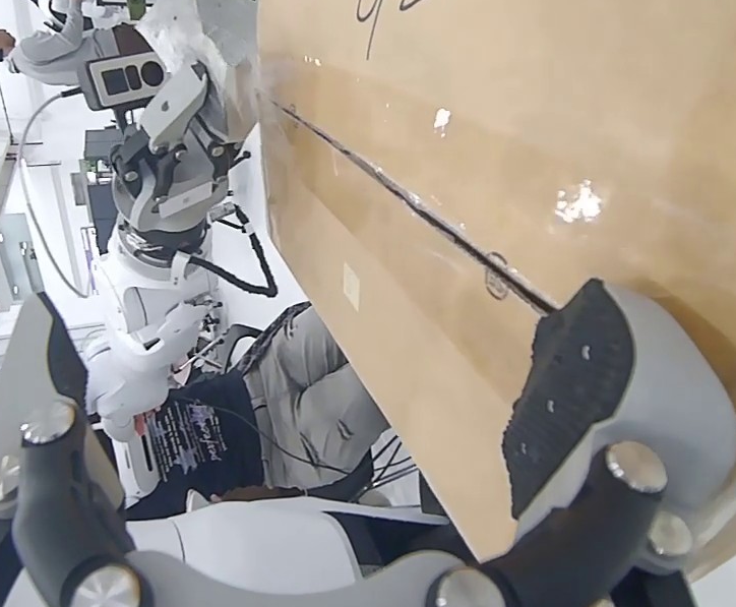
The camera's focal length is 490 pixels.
Work out how far the point at (x=175, y=575) is from the camera's viewpoint. Answer in mm.

About 61 mm.

Guess how far the point at (x=255, y=384) is from the lens. Answer in mm.

About 1144 mm.

Camera-to-point at (x=241, y=558) range (mm)?

About 493 mm.

Estimate the camera's range to the point at (x=677, y=499). Answer in mm.

About 79 mm.

I want to know how far the point at (x=576, y=202) is from the camera. Answer in mm.

About 108 mm.

What's the distance to the point at (x=555, y=248) from the camera position (mm)?

About 116 mm.

camera to the point at (x=659, y=413) distance pls
Answer in mm.

About 78 mm.

